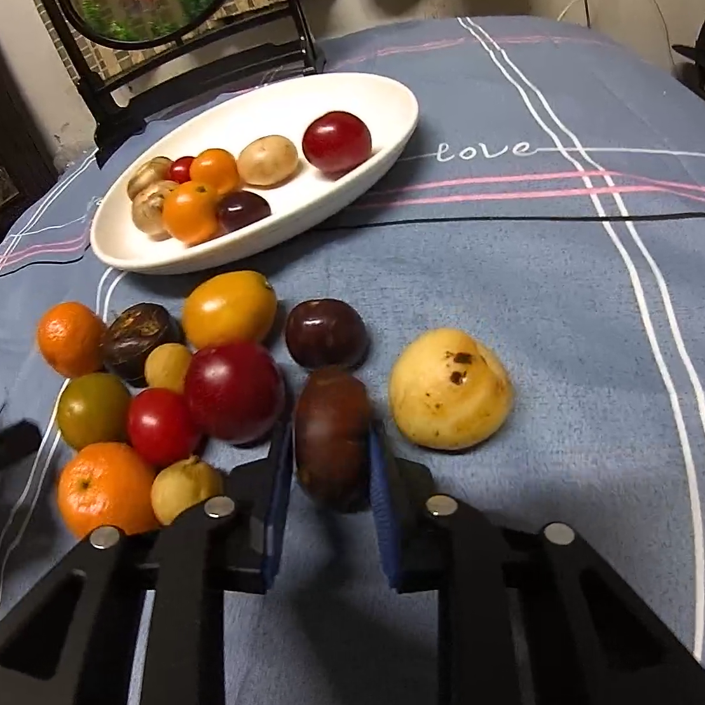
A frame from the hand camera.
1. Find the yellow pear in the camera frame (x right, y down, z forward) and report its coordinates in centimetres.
3.3, 1.5, 10.5
